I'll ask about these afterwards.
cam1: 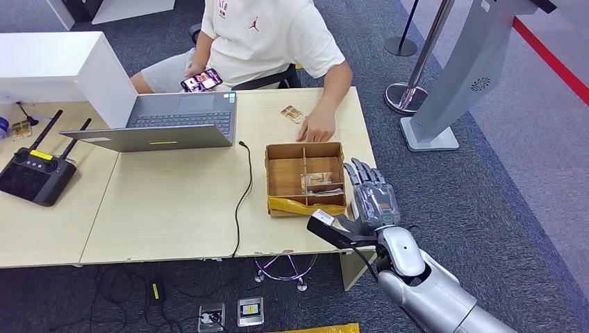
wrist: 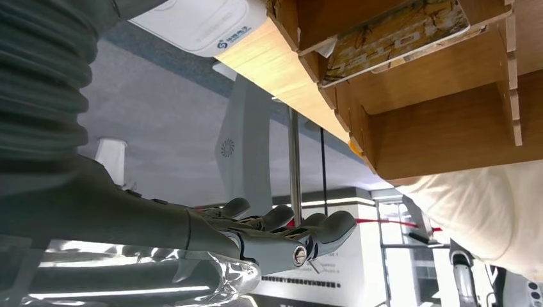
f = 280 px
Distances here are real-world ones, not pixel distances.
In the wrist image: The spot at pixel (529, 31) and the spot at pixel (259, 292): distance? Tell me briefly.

Around 6.125 m, point to point.

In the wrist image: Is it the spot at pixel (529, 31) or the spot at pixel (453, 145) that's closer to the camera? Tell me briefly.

Should be the spot at pixel (529, 31).

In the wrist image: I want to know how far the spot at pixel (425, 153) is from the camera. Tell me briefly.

Roughly 0.225 m.

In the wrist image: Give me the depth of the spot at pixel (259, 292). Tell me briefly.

Looks like 5.584 m.

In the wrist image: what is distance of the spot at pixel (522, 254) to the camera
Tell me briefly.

About 0.565 m.

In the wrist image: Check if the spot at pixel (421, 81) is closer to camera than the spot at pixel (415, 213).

yep

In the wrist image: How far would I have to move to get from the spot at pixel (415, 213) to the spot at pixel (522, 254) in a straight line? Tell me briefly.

~2.949 m

